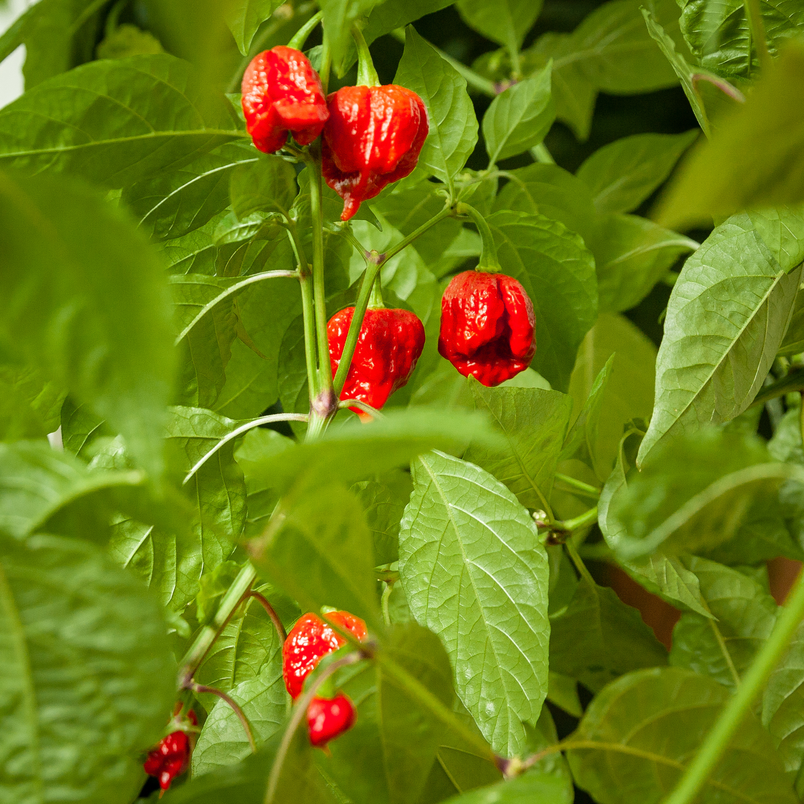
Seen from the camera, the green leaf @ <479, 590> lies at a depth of 39 centimetres.
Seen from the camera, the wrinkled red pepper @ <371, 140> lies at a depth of 39 centimetres.
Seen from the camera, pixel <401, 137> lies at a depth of 39 centimetres.
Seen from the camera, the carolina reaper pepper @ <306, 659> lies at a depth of 39 centimetres.
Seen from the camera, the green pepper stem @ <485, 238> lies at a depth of 45 centimetres.
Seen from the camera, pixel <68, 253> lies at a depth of 26 centimetres.
